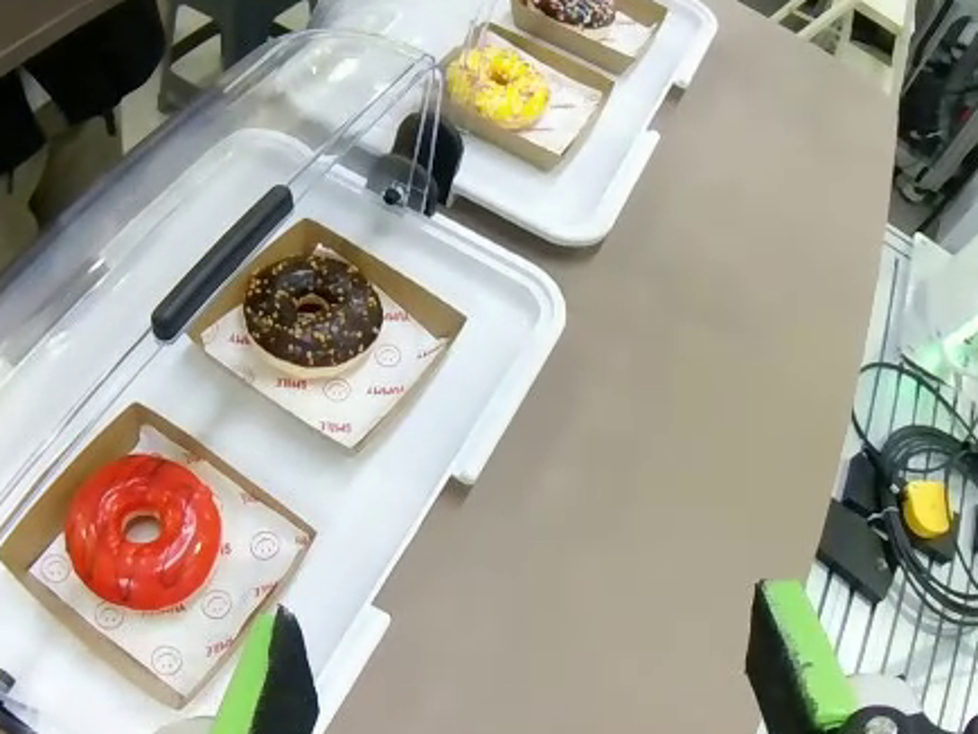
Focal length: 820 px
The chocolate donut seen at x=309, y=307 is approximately 0.09 m in width.
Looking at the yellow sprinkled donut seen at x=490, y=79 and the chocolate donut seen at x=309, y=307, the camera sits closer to the chocolate donut.
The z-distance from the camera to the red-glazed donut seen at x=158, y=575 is 0.42 m.
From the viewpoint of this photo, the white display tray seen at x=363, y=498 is 0.50 m away.
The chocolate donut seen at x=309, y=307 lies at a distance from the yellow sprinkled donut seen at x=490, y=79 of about 0.28 m.
